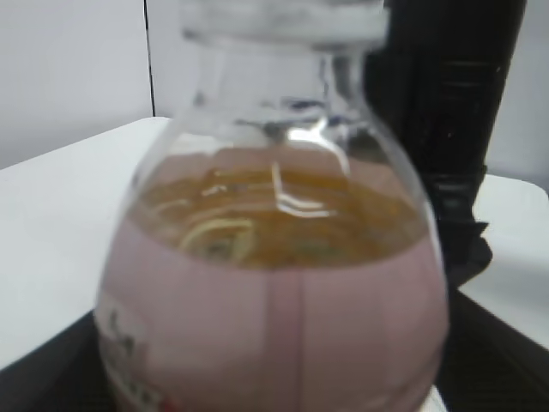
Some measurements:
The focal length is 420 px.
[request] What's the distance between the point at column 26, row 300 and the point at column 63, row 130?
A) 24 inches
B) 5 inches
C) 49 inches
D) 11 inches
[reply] D)
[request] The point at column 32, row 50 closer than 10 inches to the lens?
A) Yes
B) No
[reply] B)
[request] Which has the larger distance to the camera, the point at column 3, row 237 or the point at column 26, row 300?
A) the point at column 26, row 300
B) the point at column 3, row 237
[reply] B)
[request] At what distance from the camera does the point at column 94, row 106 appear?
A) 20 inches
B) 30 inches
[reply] A)
